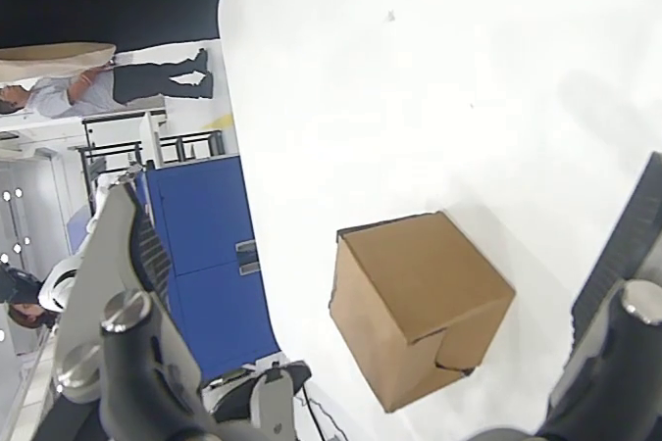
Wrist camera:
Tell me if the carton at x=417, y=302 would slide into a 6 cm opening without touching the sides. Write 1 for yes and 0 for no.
0
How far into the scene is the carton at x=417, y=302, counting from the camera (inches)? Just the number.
10.4
